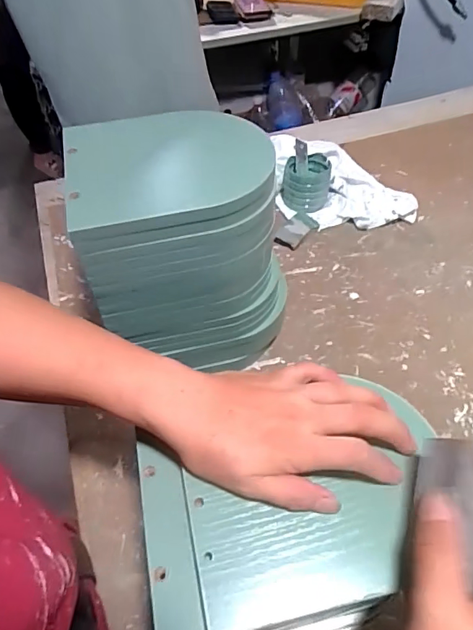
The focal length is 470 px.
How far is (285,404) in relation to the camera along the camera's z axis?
0.304 meters

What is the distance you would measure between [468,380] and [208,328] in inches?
11.65

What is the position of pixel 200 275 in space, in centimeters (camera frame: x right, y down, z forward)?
(-3.1, -3.4, 40.0)

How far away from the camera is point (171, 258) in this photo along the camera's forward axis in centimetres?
37.8

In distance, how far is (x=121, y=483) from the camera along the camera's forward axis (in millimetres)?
453

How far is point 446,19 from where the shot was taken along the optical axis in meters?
1.243

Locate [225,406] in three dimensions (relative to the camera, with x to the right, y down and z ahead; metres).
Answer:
(-0.007, 0.058, 0.296)

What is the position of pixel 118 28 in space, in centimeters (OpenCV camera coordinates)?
(-20.2, -49.1, 79.9)

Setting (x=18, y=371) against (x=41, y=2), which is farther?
(x=41, y=2)

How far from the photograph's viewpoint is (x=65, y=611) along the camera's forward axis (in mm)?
240

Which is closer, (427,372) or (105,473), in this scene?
(105,473)

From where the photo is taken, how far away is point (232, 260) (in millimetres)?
398

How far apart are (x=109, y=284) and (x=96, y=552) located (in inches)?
9.37

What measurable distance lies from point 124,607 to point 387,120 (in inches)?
34.87

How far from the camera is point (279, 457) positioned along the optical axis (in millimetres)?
283

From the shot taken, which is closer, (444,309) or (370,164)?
(444,309)

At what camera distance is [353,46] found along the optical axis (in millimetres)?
1393

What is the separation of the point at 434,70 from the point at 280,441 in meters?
1.500

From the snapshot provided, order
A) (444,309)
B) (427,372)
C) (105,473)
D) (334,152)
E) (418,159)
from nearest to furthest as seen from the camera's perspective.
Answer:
(105,473) < (427,372) < (444,309) < (334,152) < (418,159)

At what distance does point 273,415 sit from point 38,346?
0.524 feet

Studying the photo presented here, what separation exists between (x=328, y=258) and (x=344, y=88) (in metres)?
1.284

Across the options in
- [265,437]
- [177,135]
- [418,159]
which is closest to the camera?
[265,437]

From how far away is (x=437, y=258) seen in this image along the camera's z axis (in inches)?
25.04
